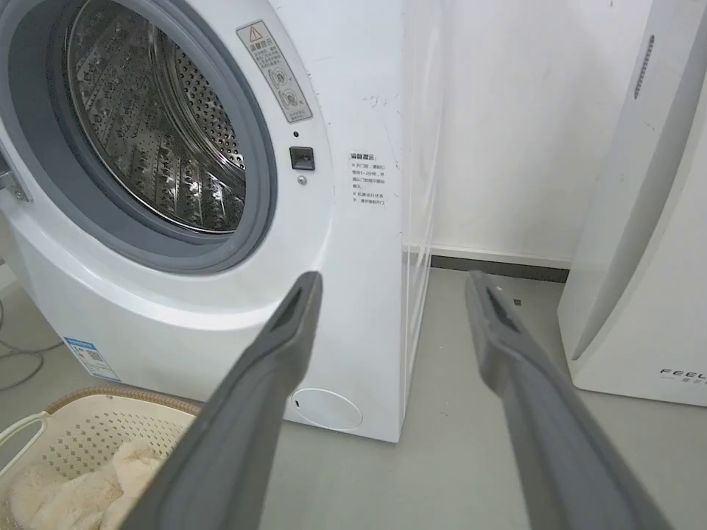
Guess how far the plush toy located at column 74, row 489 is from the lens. 470 mm
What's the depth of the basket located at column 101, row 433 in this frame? 587 mm
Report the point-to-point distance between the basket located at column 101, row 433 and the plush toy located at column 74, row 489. 126 mm
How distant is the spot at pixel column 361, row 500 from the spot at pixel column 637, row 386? 504 mm
